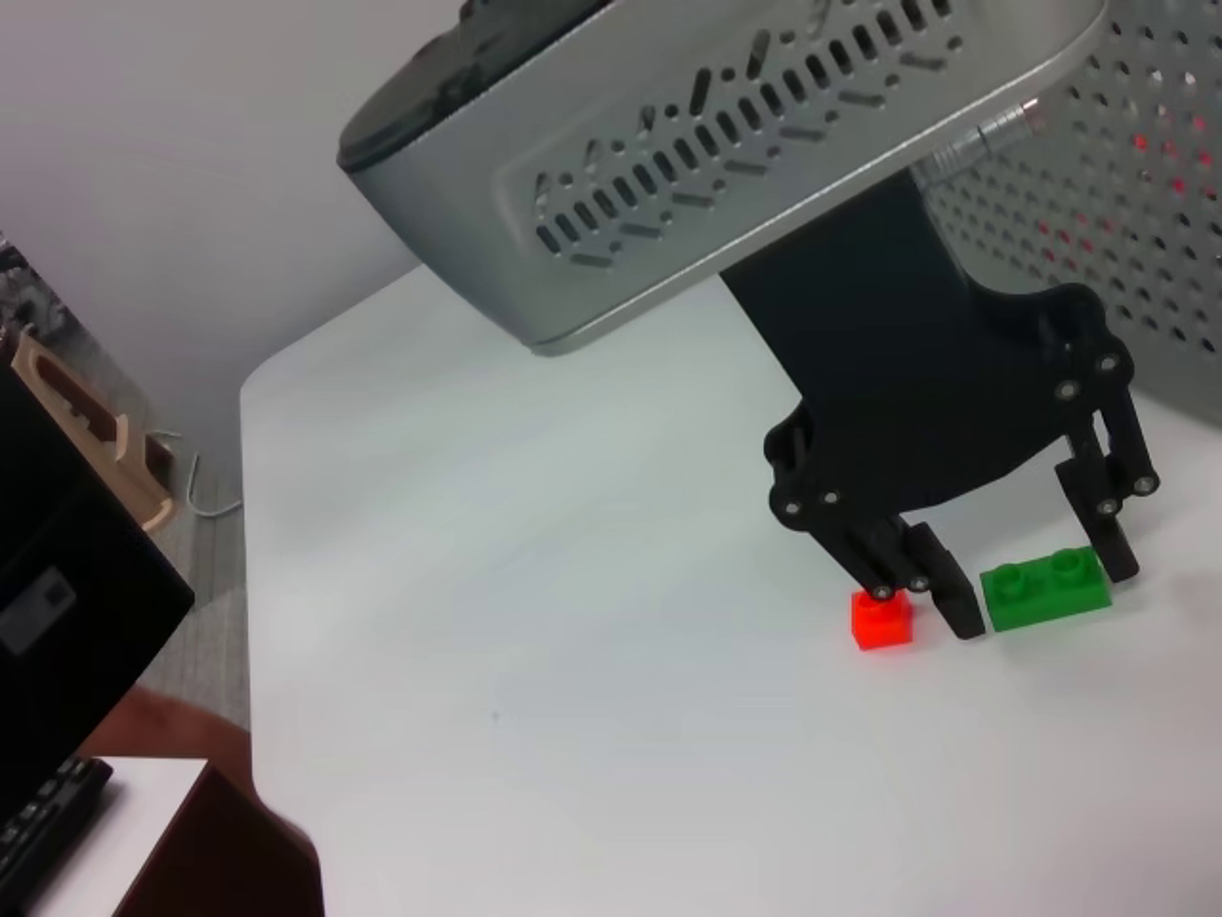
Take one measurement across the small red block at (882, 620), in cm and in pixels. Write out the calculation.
True span ≈ 1.7 cm
Endpoints: (850, 620), (911, 620)
Span in the image = 911 − 850 = 61 px
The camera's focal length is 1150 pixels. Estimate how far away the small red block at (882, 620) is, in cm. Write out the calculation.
Distance = focal length × true span / span in the image = 1150 × 1.7 / 61 = 32.0 cm
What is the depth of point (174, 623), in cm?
79.8
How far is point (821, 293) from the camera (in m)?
0.227
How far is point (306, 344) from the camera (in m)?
0.733
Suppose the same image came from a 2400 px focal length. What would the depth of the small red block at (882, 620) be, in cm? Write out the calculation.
Distance = focal length × true span / span in the image = 2400 × 1.7 / 61 = 66.9 cm
